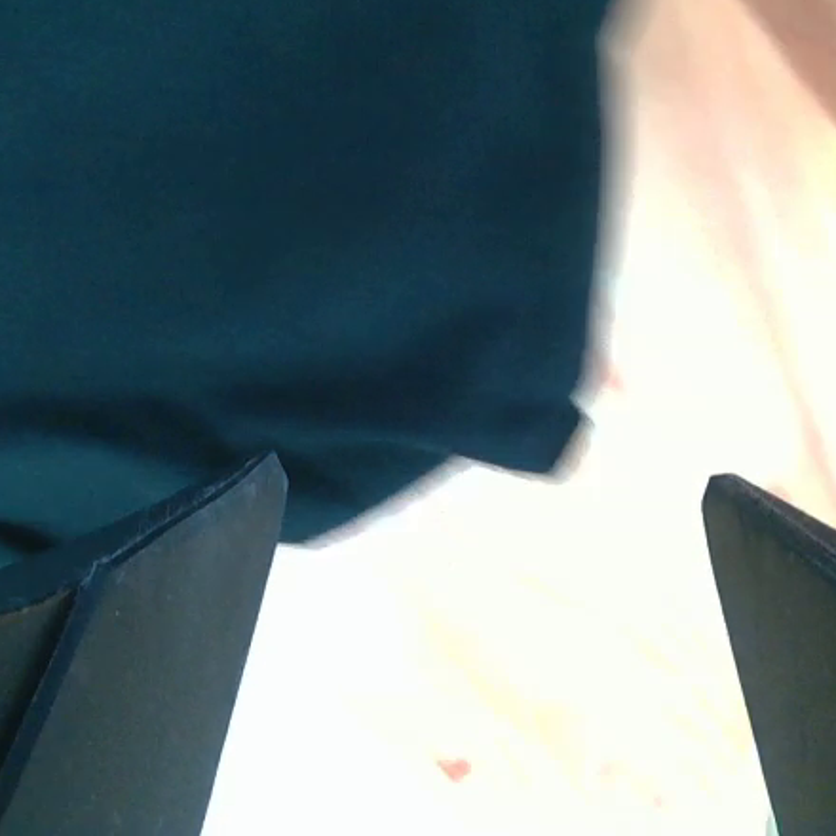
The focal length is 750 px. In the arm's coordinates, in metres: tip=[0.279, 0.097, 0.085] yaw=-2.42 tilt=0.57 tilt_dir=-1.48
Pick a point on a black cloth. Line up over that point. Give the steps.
Black cloth: pixel (232, 190)
Where the gripper would land: (406, 359)
Error right in the picture ≈ -0.041 m
Error up in the picture ≈ 0.046 m
Picture right, in the arm's axes = (cos(yaw), sin(yaw)) = (cos(-2.42), sin(-2.42)) = (-0.751, -0.661)
Picture up, in the arm's axes = (-sin(yaw), cos(yaw)) = (0.661, -0.751)
Move = error right · picture right + error up · picture up = -0.041 · (-0.751, -0.661) + 0.046 · (0.661, -0.751) = (0.061, -0.007) m
Target = tip + move = (0.279, 0.097) + (0.061, -0.007) = (0.340, 0.090) m
Distance to move = √(0.061² + (-0.007)²) = 0.061 m
Lined up before moving (within 0.02 m)? 0.061 ≥ 0.02, so no
